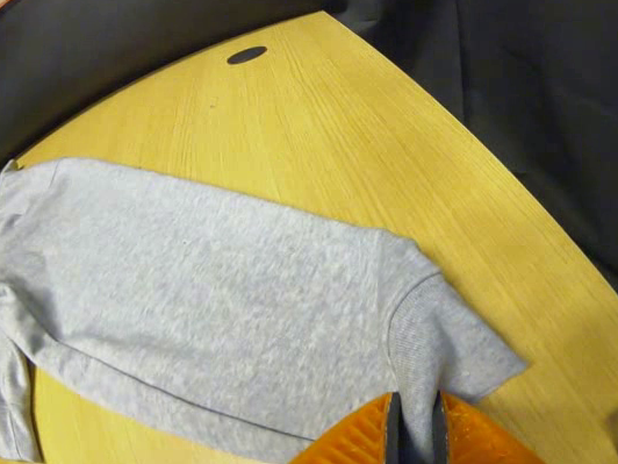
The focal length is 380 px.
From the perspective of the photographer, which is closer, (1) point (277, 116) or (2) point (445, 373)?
(2) point (445, 373)

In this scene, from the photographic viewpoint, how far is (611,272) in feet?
1.997

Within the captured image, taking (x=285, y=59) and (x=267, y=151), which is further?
(x=285, y=59)

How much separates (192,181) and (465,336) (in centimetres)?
23.6

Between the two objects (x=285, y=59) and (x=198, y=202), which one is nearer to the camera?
(x=198, y=202)

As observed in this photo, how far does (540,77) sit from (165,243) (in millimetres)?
689

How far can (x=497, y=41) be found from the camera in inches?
23.36

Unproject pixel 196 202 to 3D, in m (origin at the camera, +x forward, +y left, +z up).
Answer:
(0.270, 0.085, 0.024)

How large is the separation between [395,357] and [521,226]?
0.115 meters

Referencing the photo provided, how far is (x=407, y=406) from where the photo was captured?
12.8cm

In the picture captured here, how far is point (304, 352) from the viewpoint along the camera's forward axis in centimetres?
17.2

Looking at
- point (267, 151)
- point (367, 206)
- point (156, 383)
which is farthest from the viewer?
point (267, 151)

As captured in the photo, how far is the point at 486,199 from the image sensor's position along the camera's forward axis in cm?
20.9

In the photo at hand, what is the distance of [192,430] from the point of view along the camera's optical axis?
0.157 metres

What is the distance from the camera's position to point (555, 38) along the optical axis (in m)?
0.460

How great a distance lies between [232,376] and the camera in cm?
17.3

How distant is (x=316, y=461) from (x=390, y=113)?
286 millimetres

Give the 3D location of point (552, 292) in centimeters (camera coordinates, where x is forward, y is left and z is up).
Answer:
(15.8, -12.2, -3.5)

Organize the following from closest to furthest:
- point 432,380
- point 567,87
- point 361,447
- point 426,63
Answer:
point 361,447 < point 432,380 < point 567,87 < point 426,63

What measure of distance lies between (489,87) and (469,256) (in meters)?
0.708

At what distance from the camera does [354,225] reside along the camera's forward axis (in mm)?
217

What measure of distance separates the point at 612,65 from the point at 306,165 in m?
0.533

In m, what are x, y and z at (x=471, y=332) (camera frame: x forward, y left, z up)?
(0.147, -0.069, -0.050)
